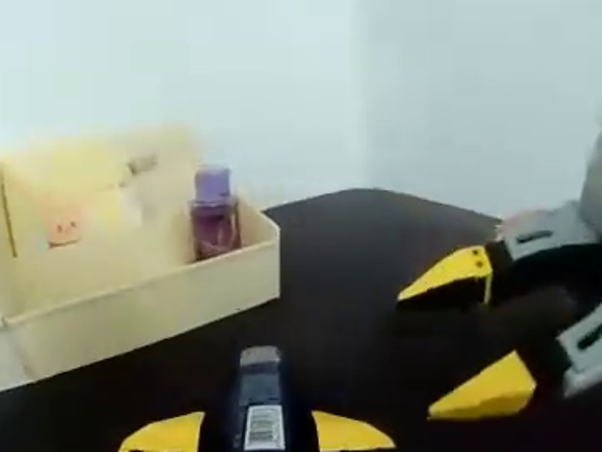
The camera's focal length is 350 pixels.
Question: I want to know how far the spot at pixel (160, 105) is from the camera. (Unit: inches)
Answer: 15.6 inches.

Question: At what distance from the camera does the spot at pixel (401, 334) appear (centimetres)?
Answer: 24.9 centimetres.

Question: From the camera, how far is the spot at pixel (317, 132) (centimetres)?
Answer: 58.2 centimetres.

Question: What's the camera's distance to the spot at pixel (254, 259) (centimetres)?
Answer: 27.1 centimetres.

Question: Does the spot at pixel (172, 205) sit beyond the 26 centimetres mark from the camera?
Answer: Yep.

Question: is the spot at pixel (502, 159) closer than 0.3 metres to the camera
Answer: Nope.

